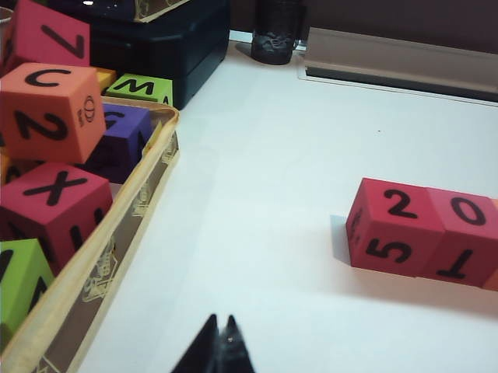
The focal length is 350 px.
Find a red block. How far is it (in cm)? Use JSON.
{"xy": [393, 224], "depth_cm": 24.4}
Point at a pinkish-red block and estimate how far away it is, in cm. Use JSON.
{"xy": [464, 258], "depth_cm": 25.6}
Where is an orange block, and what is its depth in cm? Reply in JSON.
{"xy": [52, 120], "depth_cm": 22.9}
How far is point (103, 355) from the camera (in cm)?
20.1
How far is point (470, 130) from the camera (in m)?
0.499
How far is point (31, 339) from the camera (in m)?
0.150
